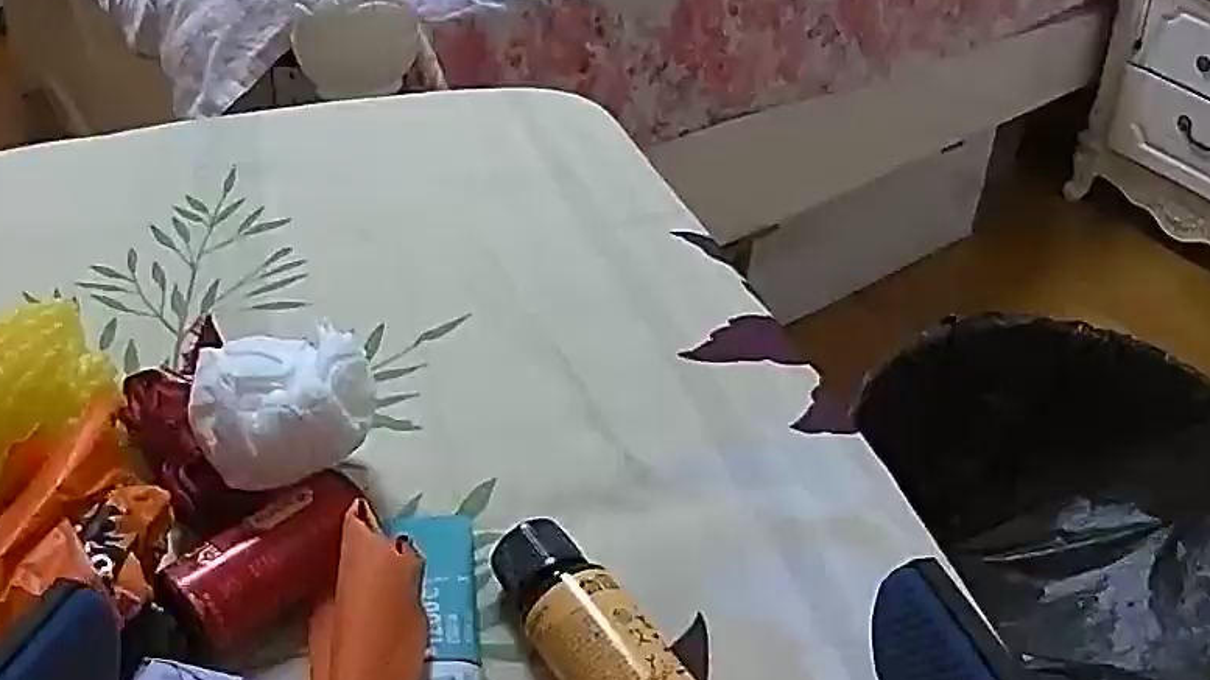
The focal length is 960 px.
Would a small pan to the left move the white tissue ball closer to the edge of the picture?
No
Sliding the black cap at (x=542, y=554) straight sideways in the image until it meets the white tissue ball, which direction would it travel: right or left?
Left
